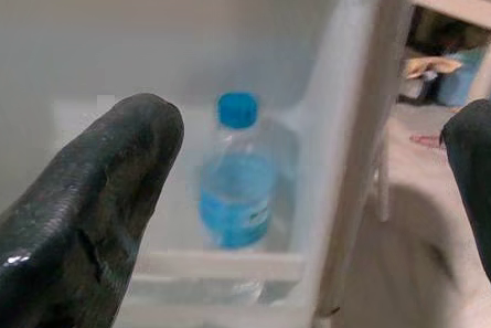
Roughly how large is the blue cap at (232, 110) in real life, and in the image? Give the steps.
Actual span ~ 2.7 cm
Edge pixels: (217, 110), (257, 110)
Span in the image = 257 - 217 = 40 px
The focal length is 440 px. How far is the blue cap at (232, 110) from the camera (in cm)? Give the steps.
Depth = focal length * actual span / span in the image = 440 * 2.7 / 40 = 29.7 cm
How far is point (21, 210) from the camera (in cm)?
6.0
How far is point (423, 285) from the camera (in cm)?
81.7
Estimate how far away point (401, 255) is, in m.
0.86
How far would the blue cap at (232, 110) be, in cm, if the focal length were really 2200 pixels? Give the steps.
Depth = focal length * actual span / span in the image = 2200 * 2.7 / 40 = 148.5 cm
